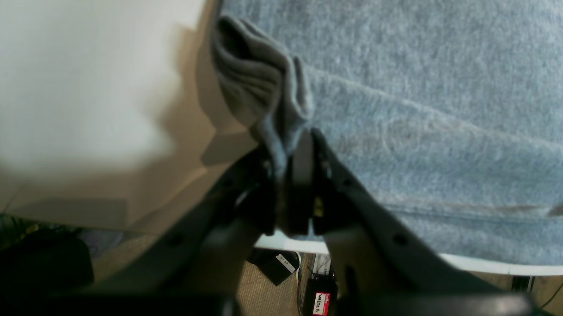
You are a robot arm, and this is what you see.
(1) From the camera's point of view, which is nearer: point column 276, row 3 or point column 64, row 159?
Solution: Point column 64, row 159
